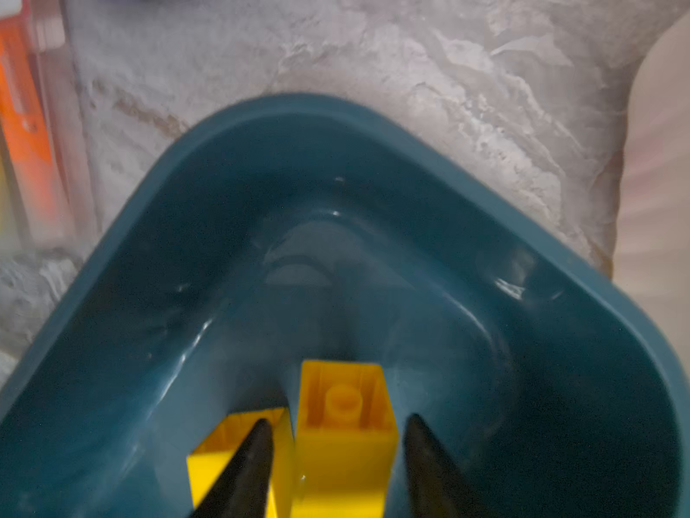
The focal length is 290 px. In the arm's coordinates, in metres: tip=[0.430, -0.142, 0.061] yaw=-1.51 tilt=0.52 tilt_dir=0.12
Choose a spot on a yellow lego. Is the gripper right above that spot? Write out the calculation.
Yellow lego: pixel (209, 459)
Going straight down, the gripper lands at: (337, 387)
Gap right in the picture ≈ -0.047 m
Gap up in the picture ≈ -0.014 m
Picture right, in the arm's axes = (cos(yaw), sin(yaw)) = (cos(-1.51), sin(-1.51)) = (0.061, -0.998)
Picture up, in the arm's axes = (-sin(yaw), cos(yaw)) = (0.998, 0.061)
Move = gap right · picture right + gap up · picture up = -0.047 · (0.061, -0.998) + (-0.014) · (0.998, 0.061) = (-0.017, 0.046) m
New position = tip + move = (0.430, -0.142) + (-0.017, 0.046) = (0.413, -0.096) m
Distance to move = √((-0.017)² + 0.046²) = 0.049 m
Lined up (within 0.02 m)? 0.049 ≥ 0.02, so no
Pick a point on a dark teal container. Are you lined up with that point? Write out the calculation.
Dark teal container: pixel (301, 238)
Going straight down, the gripper lands at: (337, 387)
Gap right in the picture ≈ -0.017 m
Gap up in the picture ≈ 0.066 m
Picture right, in the arm's axes = (cos(yaw), sin(yaw)) = (cos(-1.51), sin(-1.51)) = (0.061, -0.998)
Picture up, in the arm's axes = (-sin(yaw), cos(yaw)) = (0.998, 0.061)
Move = gap right · picture right + gap up · picture up = -0.017 · (0.061, -0.998) + 0.066 · (0.998, 0.061) = (0.065, 0.021) m
New position = tip + move = (0.430, -0.142) + (0.065, 0.021) = (0.495, -0.121) m
Distance to move = √(0.065² + 0.021²) = 0.068 m
Lined up (within 0.02 m)? 0.068 ≥ 0.02, so no
